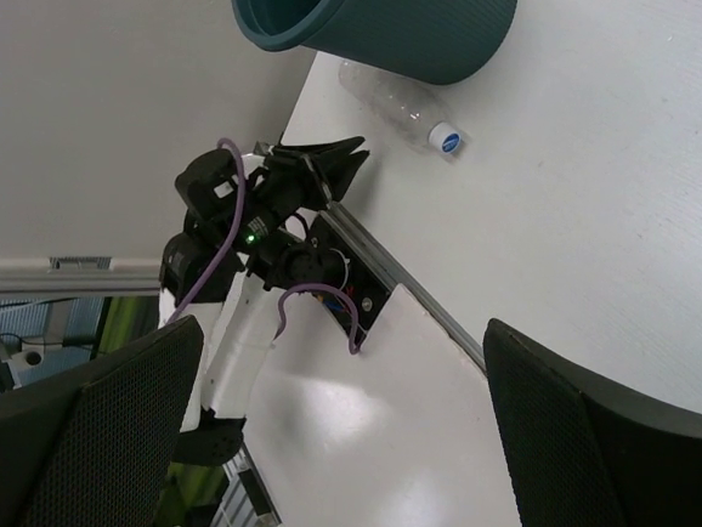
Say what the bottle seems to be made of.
Clear plastic
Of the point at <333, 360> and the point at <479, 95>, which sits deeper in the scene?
Of the point at <333, 360> and the point at <479, 95>, the one with the larger depth is the point at <333, 360>.
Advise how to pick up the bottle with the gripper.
Grip it gently around the body so that it doesn't get crushed.
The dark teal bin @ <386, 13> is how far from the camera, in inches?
In this image, the depth of the dark teal bin @ <386, 13> is roughly 16.4 inches.
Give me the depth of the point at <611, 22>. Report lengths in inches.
In this image, the depth of the point at <611, 22> is roughly 17.7 inches.
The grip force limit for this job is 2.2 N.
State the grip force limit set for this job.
2.2 N
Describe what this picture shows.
A black and white robot arm with purple cables is beside a pale tabletop that holds a clear bottle and a dark teal bin lying on its side.
